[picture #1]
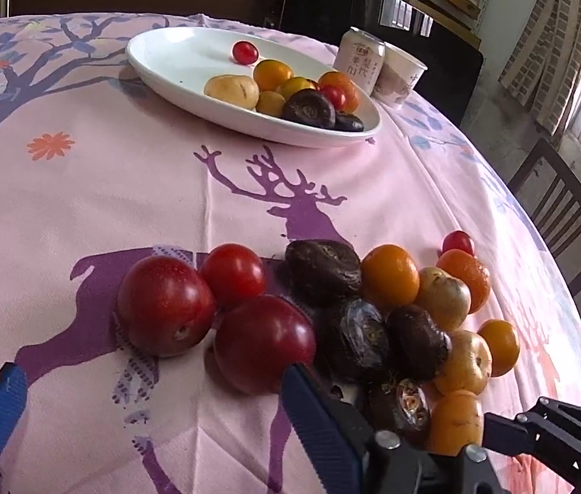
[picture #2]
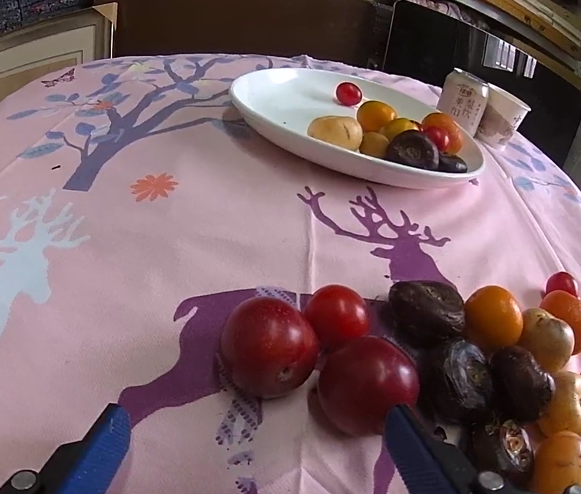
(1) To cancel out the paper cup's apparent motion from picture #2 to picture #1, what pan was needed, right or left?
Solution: Left.
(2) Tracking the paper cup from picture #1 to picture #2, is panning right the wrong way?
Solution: No.
